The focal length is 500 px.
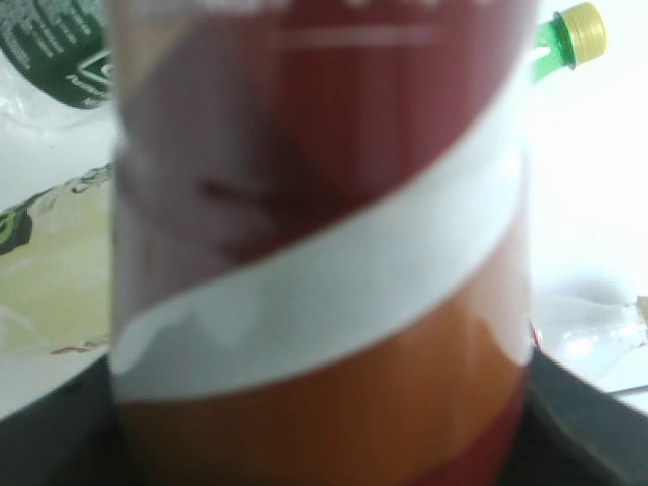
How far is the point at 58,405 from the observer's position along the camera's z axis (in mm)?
74

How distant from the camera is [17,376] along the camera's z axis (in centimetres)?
15.5

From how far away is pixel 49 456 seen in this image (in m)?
0.061

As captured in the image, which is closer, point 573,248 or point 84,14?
point 84,14

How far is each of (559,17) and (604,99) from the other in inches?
5.92

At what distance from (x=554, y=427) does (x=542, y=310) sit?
24.5cm

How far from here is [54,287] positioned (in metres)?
0.105

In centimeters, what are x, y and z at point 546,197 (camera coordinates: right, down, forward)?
(14.3, -1.7, 32.5)

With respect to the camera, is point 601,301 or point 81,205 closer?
point 81,205

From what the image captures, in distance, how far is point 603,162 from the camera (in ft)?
1.017

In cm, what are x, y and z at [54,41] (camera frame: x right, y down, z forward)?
(-6.5, -4.4, 12.0)

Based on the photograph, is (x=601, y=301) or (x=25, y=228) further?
(x=601, y=301)

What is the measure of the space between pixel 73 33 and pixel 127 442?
3.80 inches

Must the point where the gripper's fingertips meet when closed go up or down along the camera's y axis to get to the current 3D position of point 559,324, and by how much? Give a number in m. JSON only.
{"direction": "down", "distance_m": 0.032}

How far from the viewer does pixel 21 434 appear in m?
0.066

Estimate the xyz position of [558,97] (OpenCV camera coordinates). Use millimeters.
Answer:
(141, -77, 303)

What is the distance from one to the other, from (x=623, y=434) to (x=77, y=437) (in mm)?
70

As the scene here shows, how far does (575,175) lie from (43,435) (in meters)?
0.321

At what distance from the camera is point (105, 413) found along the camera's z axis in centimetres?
7.2

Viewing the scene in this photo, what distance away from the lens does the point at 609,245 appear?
1.037ft

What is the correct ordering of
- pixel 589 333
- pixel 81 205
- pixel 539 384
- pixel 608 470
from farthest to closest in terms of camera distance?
pixel 589 333 → pixel 81 205 → pixel 539 384 → pixel 608 470

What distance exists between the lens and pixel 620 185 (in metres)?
0.312

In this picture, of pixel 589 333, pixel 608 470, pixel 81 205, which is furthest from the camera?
pixel 589 333

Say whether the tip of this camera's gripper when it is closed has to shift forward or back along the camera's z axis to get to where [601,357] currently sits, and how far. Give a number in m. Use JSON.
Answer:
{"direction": "forward", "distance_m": 0.199}

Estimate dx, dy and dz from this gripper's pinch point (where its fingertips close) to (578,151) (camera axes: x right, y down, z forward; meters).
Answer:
(0.158, -0.071, 0.189)

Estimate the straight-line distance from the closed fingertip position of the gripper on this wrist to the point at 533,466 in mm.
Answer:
63

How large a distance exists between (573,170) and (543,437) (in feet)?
0.944
